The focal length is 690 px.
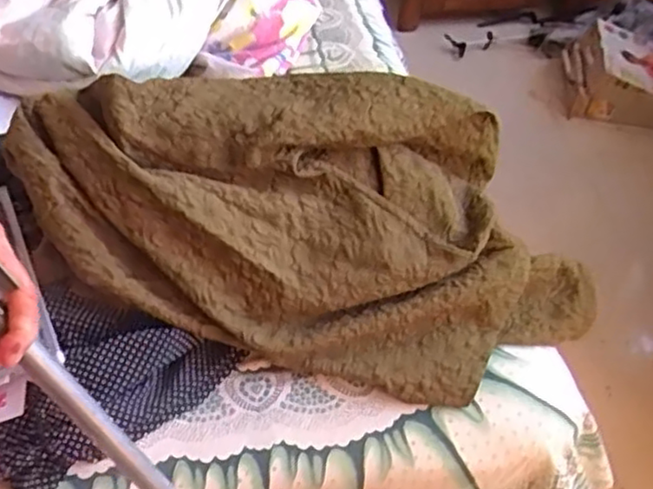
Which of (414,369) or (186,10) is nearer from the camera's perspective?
(414,369)

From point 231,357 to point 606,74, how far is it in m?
1.523

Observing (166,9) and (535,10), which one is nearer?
(166,9)

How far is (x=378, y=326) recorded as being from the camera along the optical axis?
0.717 m

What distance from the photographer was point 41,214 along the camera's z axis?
68.5 centimetres

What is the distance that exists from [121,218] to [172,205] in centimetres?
5.5

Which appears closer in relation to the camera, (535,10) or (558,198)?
(558,198)

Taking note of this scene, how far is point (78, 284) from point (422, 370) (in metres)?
0.361

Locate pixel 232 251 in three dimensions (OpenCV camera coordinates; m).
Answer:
(-0.094, 0.007, 0.685)

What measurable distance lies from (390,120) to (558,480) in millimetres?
411

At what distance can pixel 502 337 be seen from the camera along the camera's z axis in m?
0.754

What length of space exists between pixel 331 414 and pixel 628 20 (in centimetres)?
199.0

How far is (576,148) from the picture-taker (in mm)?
1864

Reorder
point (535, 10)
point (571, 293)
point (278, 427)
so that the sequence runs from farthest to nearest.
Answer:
point (535, 10)
point (571, 293)
point (278, 427)

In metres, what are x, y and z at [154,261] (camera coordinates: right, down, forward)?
(-0.177, 0.018, 0.694)

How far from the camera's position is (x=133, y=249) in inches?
27.64

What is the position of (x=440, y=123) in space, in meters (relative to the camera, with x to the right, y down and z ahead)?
(0.123, -0.131, 0.778)

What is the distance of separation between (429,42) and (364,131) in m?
1.410

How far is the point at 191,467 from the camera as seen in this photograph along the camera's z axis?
0.637 m

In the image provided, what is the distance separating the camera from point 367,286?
0.706 m

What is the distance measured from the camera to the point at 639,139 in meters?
1.862

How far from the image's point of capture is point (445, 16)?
2.239m

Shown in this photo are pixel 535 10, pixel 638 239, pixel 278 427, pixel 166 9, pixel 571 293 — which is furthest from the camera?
pixel 535 10
